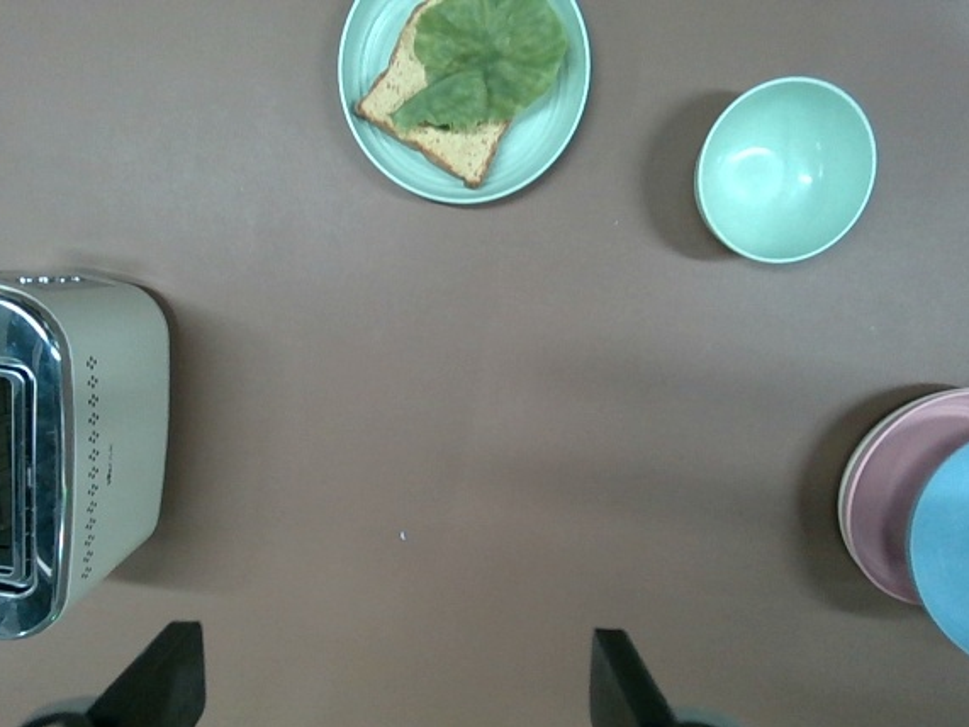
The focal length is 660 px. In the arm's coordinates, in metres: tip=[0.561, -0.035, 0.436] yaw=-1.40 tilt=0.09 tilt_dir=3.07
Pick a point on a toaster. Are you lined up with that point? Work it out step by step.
Toaster: pixel (33, 377)
Spot straight below the gripper: (439, 397)
Gap right in the image ≈ -0.256 m
Gap up in the image ≈ 0.044 m
Image right, in the arm's axes = (cos(yaw), sin(yaw)) = (cos(-1.40), sin(-1.40)) = (0.170, -0.985)
Image up, in the arm's axes = (-sin(yaw), cos(yaw)) = (0.985, 0.170)
Move = gap right * image right + gap up * image up = -0.256 * (0.170, -0.985) + 0.044 * (0.985, 0.170) = (0.000, 0.260) m
Goal = tip + move = (0.561, -0.035) + (0.000, 0.260) = (0.561, 0.225) m
Distance to move = sqrt(0.000^2 + 0.260^2) = 0.260 m
Lined up (within 0.02 m)? 0.260 >= 0.02, so no
